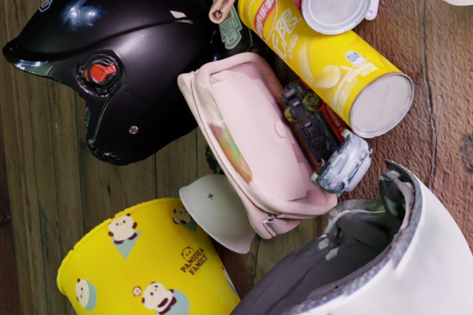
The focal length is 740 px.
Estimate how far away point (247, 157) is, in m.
0.682
